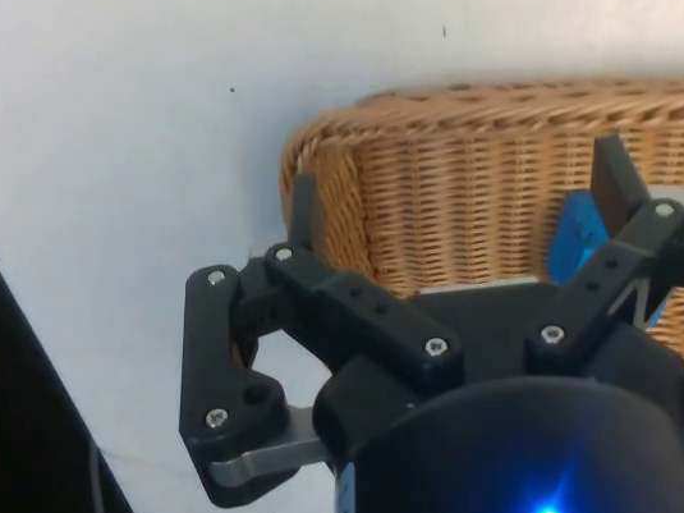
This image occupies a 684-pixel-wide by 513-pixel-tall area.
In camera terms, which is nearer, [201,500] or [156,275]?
[156,275]

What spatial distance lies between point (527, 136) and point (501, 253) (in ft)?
0.25

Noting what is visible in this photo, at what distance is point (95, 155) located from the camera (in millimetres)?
448

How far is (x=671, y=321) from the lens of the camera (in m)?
0.46

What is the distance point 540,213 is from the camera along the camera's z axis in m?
0.43

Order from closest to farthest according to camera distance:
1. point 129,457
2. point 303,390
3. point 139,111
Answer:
point 139,111
point 303,390
point 129,457

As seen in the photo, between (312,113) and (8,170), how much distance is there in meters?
0.18

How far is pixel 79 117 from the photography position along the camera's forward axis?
17.03 inches

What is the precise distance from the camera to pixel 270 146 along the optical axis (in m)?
0.43

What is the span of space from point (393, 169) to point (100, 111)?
0.530 feet

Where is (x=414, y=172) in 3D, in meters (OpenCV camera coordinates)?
(0.039, -0.045, 0.414)

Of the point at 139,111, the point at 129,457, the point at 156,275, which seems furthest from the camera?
the point at 129,457

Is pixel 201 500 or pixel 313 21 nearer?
pixel 313 21

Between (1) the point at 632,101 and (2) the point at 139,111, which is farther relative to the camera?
(2) the point at 139,111

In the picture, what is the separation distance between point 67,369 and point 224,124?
25.0 cm

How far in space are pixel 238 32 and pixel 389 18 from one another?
0.07 metres

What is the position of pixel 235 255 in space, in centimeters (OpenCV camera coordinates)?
(-6.6, -0.1, 48.6)

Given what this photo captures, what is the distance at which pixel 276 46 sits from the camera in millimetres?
396

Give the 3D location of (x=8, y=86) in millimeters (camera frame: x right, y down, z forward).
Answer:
(-177, -90, 424)

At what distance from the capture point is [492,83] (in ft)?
1.30

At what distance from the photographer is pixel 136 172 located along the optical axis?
0.45 m

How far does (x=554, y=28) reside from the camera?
376mm

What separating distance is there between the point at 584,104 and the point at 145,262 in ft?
0.95
